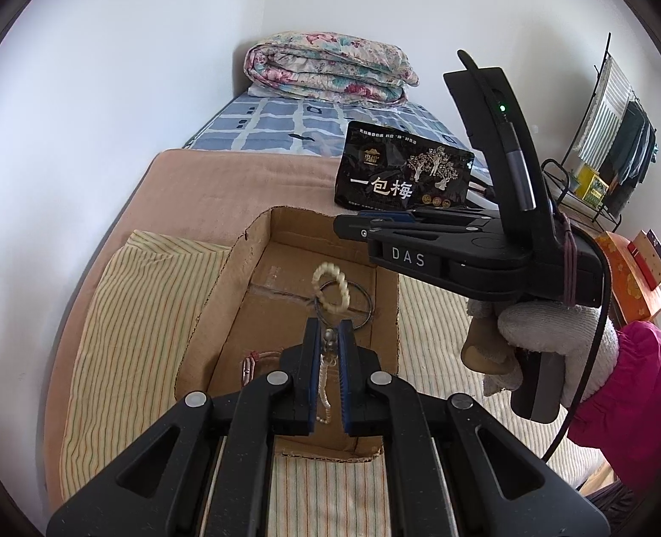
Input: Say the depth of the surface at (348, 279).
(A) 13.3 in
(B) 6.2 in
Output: (A)
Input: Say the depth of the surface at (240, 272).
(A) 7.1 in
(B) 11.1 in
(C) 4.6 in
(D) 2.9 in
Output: (B)
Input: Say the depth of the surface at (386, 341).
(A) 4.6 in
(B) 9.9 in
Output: (B)
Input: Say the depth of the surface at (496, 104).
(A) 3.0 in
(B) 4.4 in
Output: (A)
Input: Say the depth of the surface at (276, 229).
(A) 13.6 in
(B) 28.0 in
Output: (A)
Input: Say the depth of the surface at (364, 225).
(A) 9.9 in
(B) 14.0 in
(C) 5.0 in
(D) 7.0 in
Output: (D)
